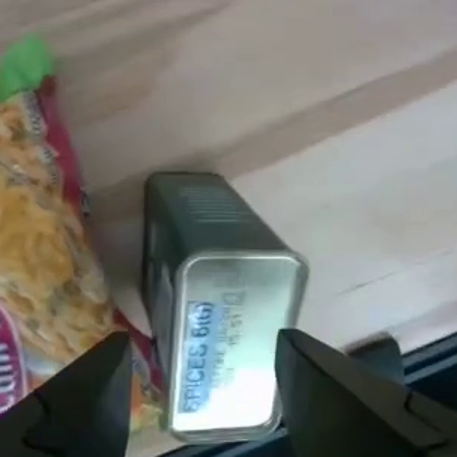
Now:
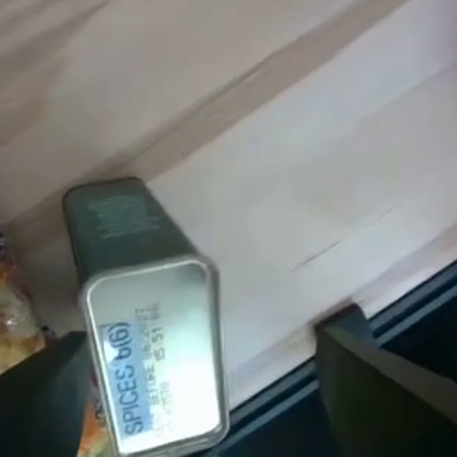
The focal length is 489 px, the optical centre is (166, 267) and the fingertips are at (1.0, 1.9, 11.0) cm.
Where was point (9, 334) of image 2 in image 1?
[82, 297]
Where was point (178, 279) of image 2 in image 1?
[269, 272]
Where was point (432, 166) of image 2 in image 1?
out of view
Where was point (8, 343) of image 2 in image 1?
[79, 306]
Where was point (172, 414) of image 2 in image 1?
[228, 400]
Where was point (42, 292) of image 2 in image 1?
[106, 265]
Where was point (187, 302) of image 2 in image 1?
[271, 296]
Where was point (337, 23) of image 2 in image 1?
[440, 63]
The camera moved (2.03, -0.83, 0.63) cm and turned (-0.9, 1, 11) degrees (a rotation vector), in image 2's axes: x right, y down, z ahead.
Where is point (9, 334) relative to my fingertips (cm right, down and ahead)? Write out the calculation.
Same point in image 1: (82, 297)
Lens distortion: small
With the camera's turn undone = (82, 297) rotated by (0.9, -1, -11) degrees = (80, 306)
Shift in x = 80 - 9 = 71 px
Pixels from centre = 80 - 166 = -86 px
Depth = (focal length * move right - pixels from centre * move ahead) / shift = (489 * 2.03 - (-86) * 0.63) / 71 = (992.67 - (-54.18)) / 71 = 1046.85 / 71 = 14.7 cm
Right of the camera = (x - centre x) * depth / focal length = (9 - 166) * 14.7 / 489 = -4.7 cm
Down from the camera = (y - centre y) * depth / focal length = (334 - 267) * 14.7 / 489 = 2.0 cm
Offset = (right, down, depth) - fingertips = (-4.7, 2.0, 14.7) - (1.0, 1.9, 11.0) = (-5.7, 0.1, 3.7) cm
Is that point where the fingertips would close? no
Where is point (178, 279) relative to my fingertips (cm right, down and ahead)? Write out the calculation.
Same point in image 1: (269, 272)
Lens distortion: small
With the camera's turn undone = (269, 272) rotated by (0.9, -1, -11) degrees = (259, 245)
Shift in x = 259 - 178 = 81 px
Pixels from centre = 259 - 166 = 93 px
Depth = (focal length * move right - pixels from centre * move ahead) / shift = (489 * 2.03 - 93 * 0.63) / 81 = (992.67 - 58.59) / 81 = 934.08 / 81 = 11.5 cm
Right of the camera = (x - centre x) * depth / focal length = (178 - 166) * 11.5 / 489 = 0.3 cm
Down from the camera = (y - centre y) * depth / focal length = (279 - 267) * 11.5 / 489 = 0.3 cm
Offset = (right, down, depth) - fingertips = (0.3, 0.3, 11.5) - (1.0, 1.9, 11.0) = (-0.7, -1.6, 0.5) cm
Is that point where the fingertips would close? maybe
